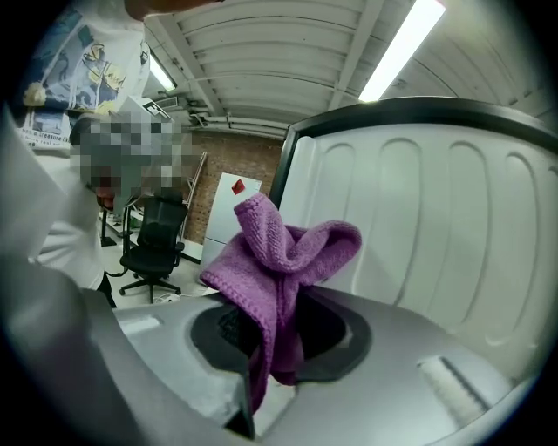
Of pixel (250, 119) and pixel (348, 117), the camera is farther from pixel (250, 119).
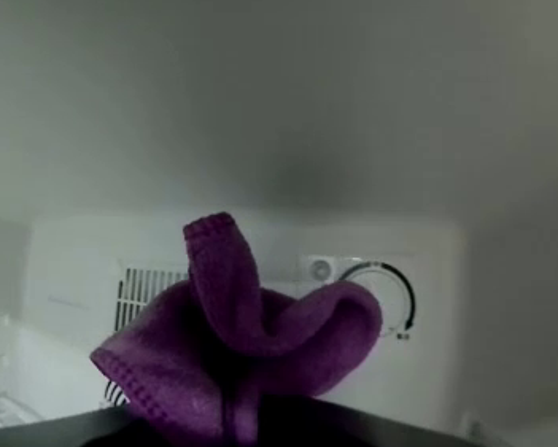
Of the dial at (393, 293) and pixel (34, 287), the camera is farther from pixel (34, 287).
